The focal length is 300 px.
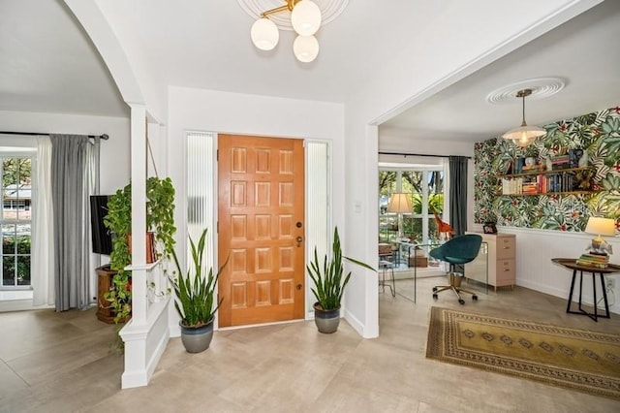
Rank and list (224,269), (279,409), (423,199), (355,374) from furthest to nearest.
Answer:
(423,199)
(224,269)
(355,374)
(279,409)

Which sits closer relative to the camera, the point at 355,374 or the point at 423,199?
the point at 355,374

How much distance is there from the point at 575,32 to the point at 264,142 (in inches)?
106

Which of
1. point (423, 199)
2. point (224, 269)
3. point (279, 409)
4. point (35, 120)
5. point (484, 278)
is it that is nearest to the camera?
point (279, 409)

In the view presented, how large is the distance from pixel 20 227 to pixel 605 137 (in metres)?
7.59

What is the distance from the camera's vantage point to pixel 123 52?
5.91 ft

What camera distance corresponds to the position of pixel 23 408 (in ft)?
6.44

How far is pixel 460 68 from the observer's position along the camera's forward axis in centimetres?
172

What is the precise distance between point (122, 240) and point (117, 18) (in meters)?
1.55

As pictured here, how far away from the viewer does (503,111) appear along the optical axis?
3.80 metres

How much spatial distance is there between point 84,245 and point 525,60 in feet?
16.9

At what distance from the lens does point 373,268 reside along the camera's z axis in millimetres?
2953

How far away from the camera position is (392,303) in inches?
157

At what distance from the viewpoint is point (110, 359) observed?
2.57m

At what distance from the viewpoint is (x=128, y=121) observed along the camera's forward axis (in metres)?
4.06

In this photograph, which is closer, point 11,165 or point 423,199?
point 11,165

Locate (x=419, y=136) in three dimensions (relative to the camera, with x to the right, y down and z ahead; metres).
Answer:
(1.87, -1.20, 5.09)

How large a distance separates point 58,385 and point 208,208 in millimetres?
1776

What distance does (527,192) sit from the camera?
462 cm

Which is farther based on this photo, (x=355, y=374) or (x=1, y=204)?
(x=1, y=204)

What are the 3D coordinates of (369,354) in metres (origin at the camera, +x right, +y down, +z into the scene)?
(0.53, 1.31, 2.64)

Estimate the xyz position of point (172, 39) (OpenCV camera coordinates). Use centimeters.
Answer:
(-100, -121, 217)

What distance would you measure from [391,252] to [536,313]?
6.23 ft
